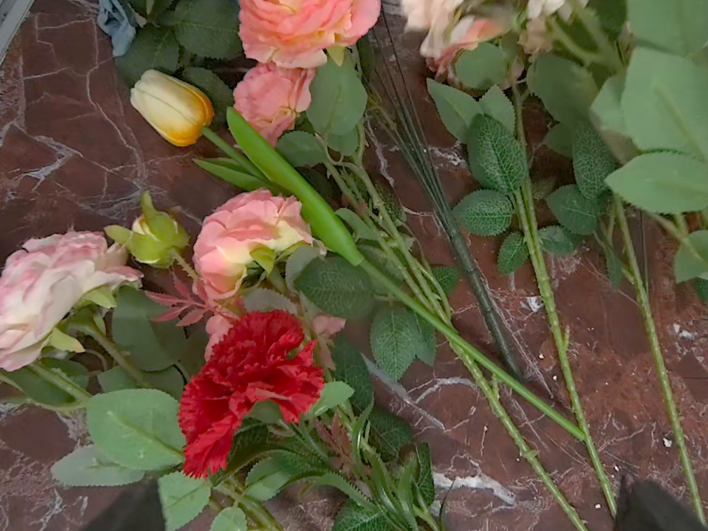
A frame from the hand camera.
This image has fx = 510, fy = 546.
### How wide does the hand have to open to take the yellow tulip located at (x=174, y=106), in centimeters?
I'd say 3.1 cm.

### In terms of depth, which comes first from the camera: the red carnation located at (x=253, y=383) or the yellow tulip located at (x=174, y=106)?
The red carnation.

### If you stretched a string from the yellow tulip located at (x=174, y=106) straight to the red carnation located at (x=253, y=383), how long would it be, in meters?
Straight line: 0.159 m.

